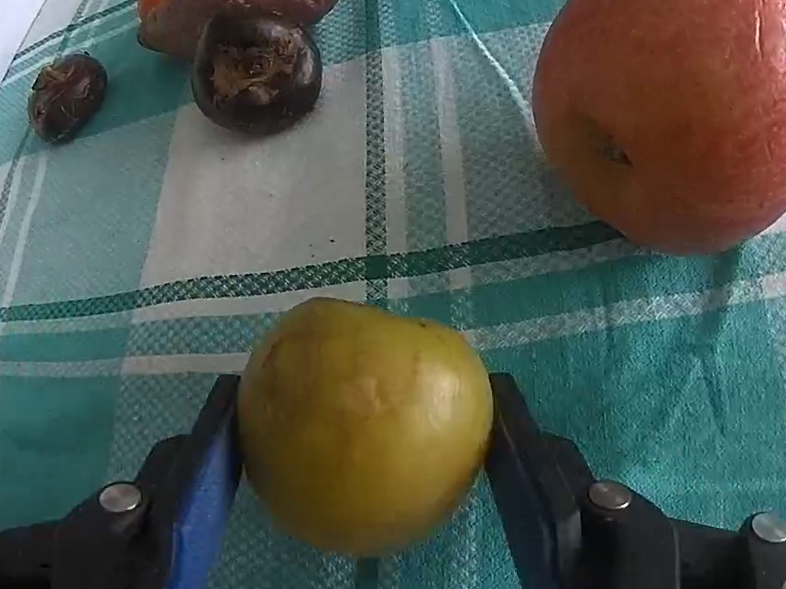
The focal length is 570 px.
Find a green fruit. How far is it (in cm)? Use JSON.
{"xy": [365, 413], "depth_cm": 8.8}
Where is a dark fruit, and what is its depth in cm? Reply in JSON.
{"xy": [258, 70], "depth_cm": 16.8}
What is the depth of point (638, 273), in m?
0.124
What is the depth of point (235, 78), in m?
0.169
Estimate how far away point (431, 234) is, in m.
0.147
